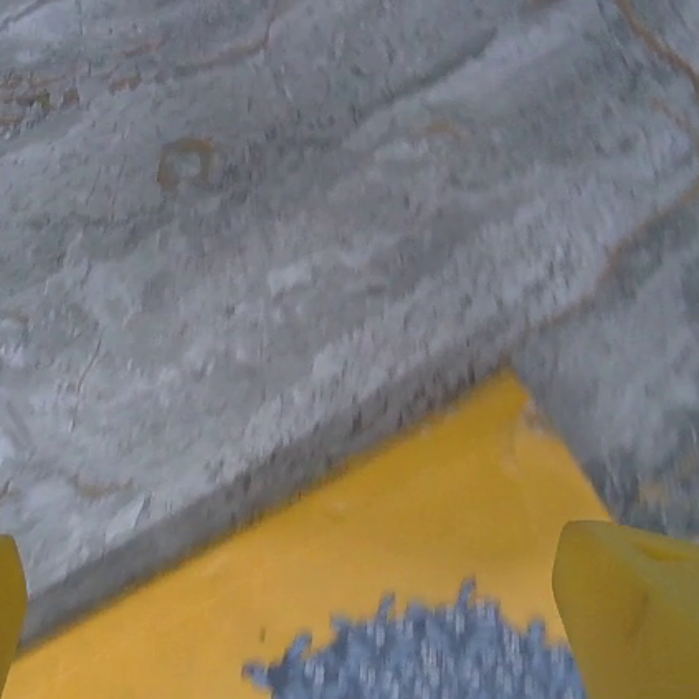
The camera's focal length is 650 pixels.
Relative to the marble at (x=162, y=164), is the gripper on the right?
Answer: yes
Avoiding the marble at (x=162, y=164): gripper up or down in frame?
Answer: down
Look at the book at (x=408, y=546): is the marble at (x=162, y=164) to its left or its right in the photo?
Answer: left
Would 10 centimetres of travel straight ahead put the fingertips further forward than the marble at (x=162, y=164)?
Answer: yes
